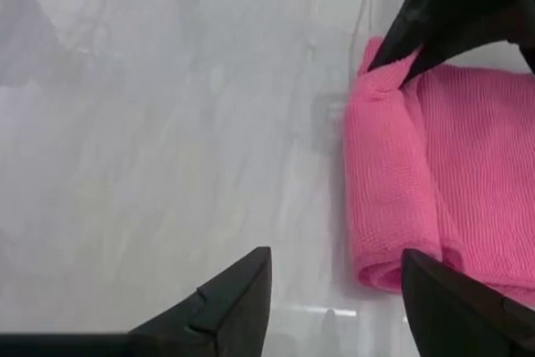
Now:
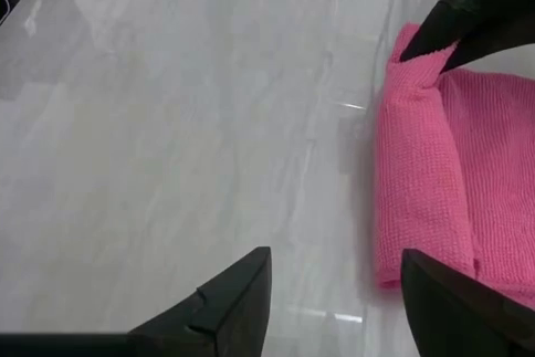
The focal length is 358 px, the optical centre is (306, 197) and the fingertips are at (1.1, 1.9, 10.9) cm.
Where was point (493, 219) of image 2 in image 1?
[477, 215]
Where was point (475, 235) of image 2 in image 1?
[459, 232]
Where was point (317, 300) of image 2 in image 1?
[304, 295]
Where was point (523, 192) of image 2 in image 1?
[508, 188]
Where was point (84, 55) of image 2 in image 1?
[49, 56]
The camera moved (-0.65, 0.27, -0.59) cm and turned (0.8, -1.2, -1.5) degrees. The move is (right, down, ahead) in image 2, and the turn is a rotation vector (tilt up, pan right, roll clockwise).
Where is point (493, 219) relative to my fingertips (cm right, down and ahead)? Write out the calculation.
In image 1: (477, 215)
Lens distortion: small
Without the rotation = (477, 215) rotated by (-0.8, 1.2, 1.5) degrees = (486, 225)
Disparity in x = 486 − 493 = -7 px, too small to triangulate
Estimated depth ≈ 18.5 cm
Right of the camera = (x − centre x) × depth ÷ focal length = (493 − 306) × 18.5 ÷ 358 = 9.7 cm
Down from the camera = (y − centre y) × depth ÷ focal length = (219 − 197) × 18.5 ÷ 358 = 1.1 cm
From the fingertips = (right, down, depth) − fingertips = (9.7, 1.1, 18.5) − (1.1, 1.9, 10.9) = (8.6, -0.8, 7.6) cm
Is that point where the fingertips would close? no
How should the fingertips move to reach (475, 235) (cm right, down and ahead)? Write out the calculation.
In image 1: (459, 232)
Lens distortion: small
Without the rotation = (459, 232) rotated by (-0.8, 1.2, 1.5) degrees = (467, 242)
Disparity in x = 467 − 475 = -8 px, too small to triangulate
Estimated depth ≈ 18.0 cm
Right of the camera = (x − centre x) × depth ÷ focal length = (475 − 306) × 18.0 ÷ 358 = 8.5 cm
Down from the camera = (y − centre y) × depth ÷ focal length = (235 − 197) × 18.0 ÷ 358 = 1.9 cm
From the fingertips = (right, down, depth) − fingertips = (8.5, 1.9, 18.0) − (1.1, 1.9, 10.9) = (7.4, 0.0, 7.1) cm
Is that point where the fingertips would close? no
